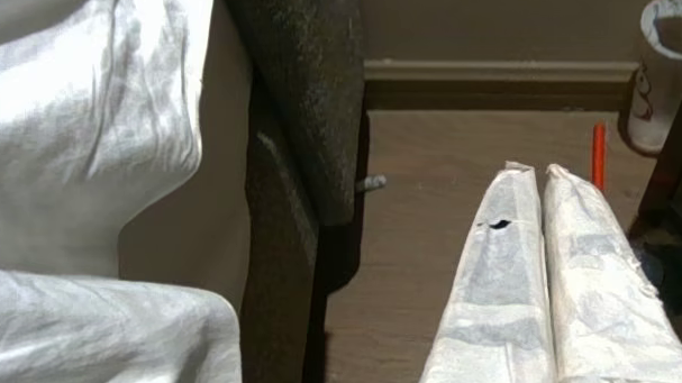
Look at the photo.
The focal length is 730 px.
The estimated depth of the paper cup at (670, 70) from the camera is 73.8 cm.
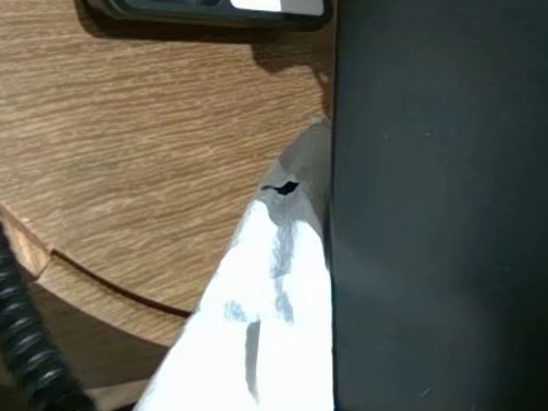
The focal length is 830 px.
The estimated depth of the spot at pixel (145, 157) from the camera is 40.0 cm.
